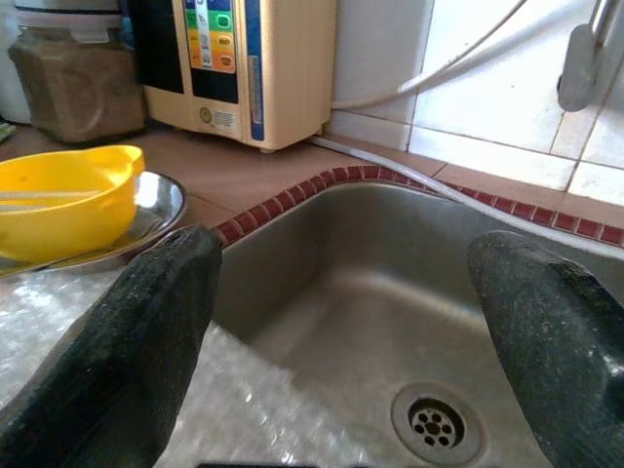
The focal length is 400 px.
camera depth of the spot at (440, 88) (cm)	46.5
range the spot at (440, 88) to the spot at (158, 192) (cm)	34.2
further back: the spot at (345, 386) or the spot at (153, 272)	spot at (345, 386)
